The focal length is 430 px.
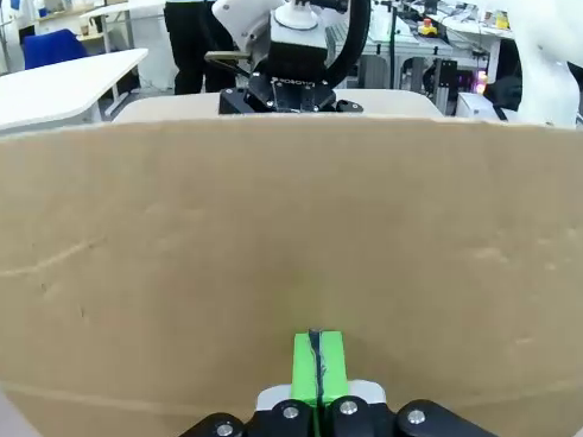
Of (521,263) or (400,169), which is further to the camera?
(521,263)

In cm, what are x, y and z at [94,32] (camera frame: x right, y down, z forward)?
(-177.6, -170.0, 337.5)

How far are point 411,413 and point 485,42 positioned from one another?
2.397 metres

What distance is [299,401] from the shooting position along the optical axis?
0.108 metres

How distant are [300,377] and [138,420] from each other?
0.377 ft

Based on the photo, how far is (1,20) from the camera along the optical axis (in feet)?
12.523

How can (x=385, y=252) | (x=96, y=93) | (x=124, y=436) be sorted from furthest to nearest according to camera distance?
1. (x=96, y=93)
2. (x=124, y=436)
3. (x=385, y=252)

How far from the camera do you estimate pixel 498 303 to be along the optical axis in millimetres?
143

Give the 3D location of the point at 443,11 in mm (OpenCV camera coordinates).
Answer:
(866, -1192, 2167)

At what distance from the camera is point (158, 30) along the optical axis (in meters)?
3.338

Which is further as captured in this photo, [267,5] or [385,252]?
[267,5]

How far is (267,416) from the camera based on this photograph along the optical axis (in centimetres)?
10.4

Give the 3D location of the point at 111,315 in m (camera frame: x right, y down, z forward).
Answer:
(-0.068, 0.036, 0.149)

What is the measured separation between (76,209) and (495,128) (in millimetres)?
129

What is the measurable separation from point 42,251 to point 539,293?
18.4cm

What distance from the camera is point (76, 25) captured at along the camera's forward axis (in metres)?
3.420

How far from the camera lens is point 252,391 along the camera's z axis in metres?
0.160

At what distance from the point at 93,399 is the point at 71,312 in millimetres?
60

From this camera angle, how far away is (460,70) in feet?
6.927

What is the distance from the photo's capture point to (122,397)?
0.177m

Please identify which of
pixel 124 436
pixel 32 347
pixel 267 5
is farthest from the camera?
pixel 267 5

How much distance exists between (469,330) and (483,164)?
6.9 centimetres

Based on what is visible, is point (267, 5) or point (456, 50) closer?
point (267, 5)
